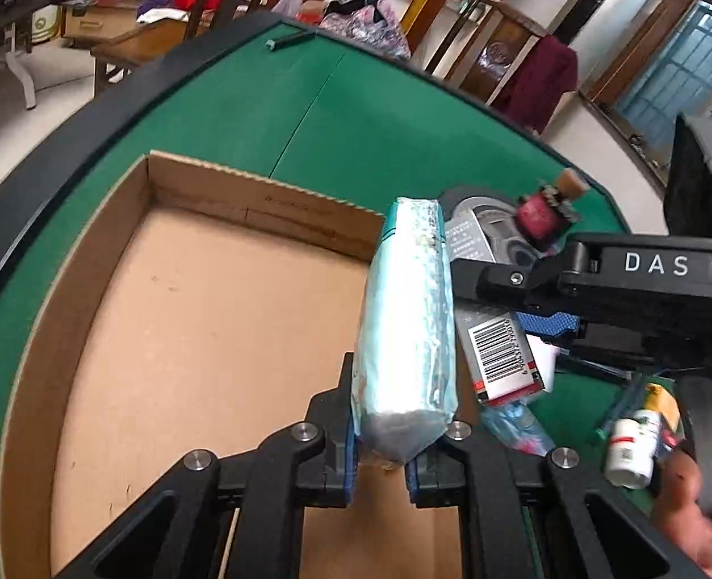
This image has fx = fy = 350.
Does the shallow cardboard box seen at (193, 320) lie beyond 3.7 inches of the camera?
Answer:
Yes.
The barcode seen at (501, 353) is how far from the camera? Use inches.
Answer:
About 5.4 inches.
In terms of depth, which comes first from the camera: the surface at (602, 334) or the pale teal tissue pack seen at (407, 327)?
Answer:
The pale teal tissue pack seen at (407, 327).
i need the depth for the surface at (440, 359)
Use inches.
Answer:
About 3.1 inches.
